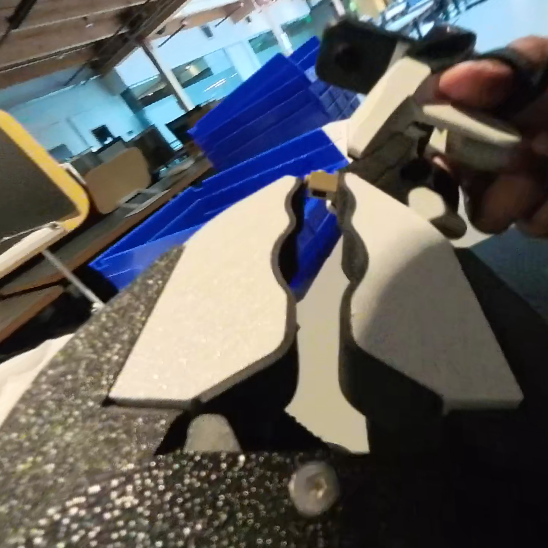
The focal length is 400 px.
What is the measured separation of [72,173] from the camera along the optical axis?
2.808 metres

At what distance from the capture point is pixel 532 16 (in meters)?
0.989

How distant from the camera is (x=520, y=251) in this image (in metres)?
0.269

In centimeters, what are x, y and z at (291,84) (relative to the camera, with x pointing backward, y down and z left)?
(-67.5, -34.2, -3.2)

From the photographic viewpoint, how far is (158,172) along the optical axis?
3.115 meters

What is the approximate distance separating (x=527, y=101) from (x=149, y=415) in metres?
0.184

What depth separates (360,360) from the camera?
0.234 feet

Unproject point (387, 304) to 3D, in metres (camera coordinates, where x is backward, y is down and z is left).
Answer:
(-0.079, 0.005, -0.023)

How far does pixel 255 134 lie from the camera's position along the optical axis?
2.521 feet

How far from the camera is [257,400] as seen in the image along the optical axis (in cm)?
7.6

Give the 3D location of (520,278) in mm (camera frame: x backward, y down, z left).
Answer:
(-252, 1, -164)

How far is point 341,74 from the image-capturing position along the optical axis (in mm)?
252

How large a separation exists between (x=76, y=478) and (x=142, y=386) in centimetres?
1.4

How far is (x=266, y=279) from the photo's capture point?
0.087 meters

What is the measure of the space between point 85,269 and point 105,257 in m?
1.472
